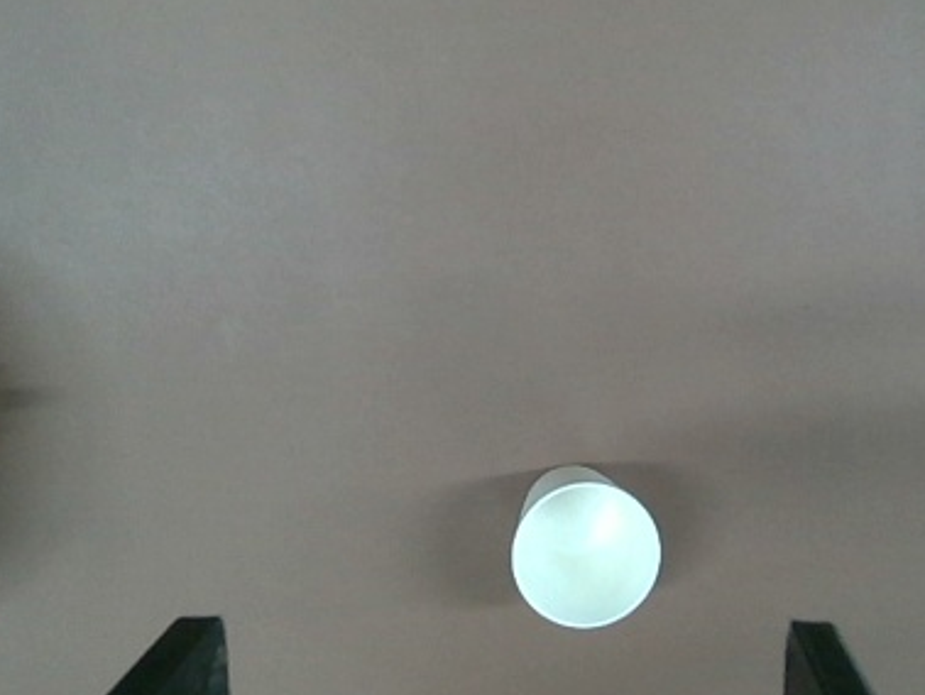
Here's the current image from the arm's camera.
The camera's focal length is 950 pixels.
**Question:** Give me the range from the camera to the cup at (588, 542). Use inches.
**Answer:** 19.0

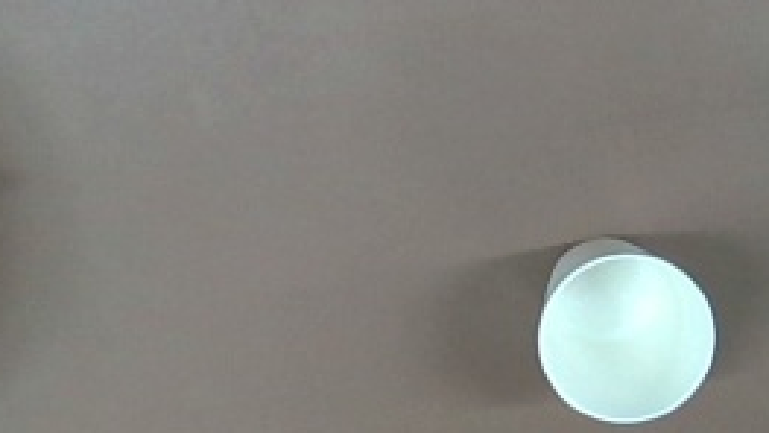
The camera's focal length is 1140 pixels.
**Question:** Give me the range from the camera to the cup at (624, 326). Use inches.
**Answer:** 19.4

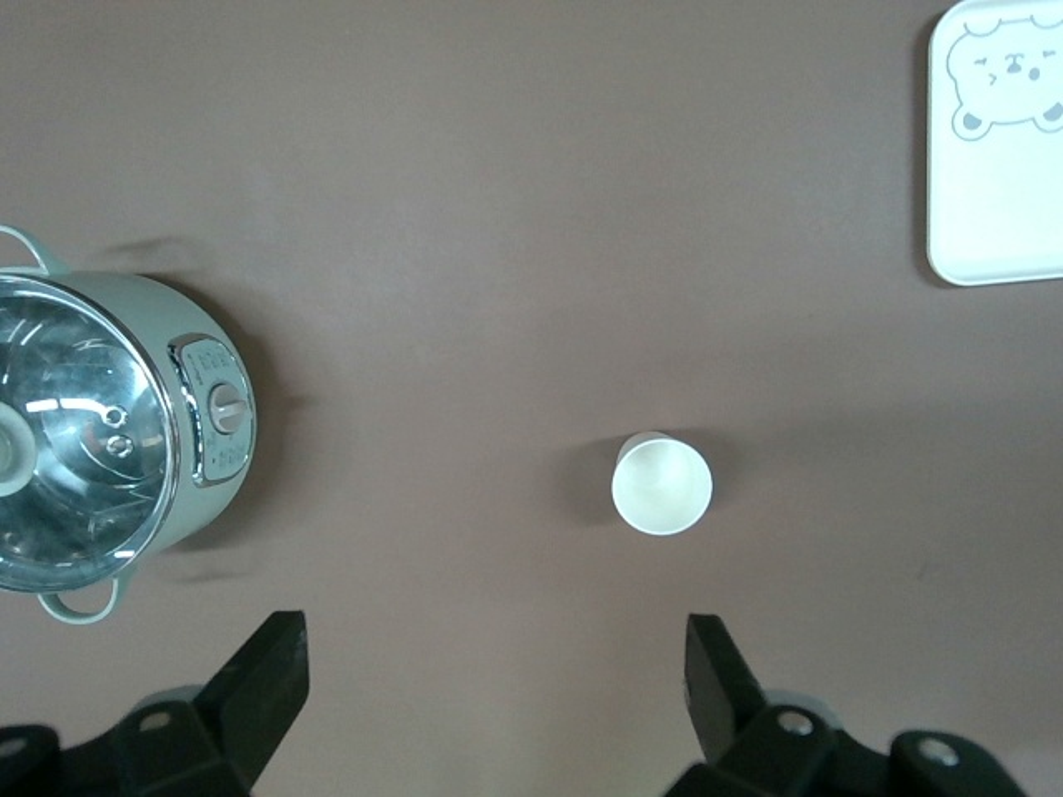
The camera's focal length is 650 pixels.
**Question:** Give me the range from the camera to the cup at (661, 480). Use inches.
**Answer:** 19.6

